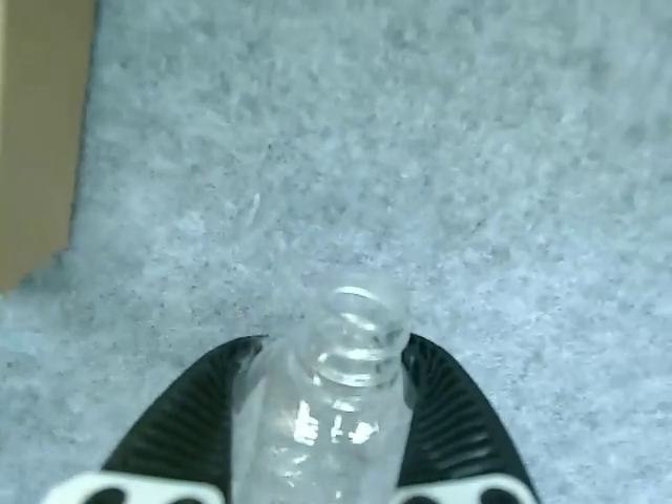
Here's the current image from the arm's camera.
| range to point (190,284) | 160 mm |
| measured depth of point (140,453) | 79 mm |
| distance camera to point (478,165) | 144 mm |
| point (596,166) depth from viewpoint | 144 mm |
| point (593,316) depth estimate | 163 mm |
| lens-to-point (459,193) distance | 147 mm |
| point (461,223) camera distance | 151 mm |
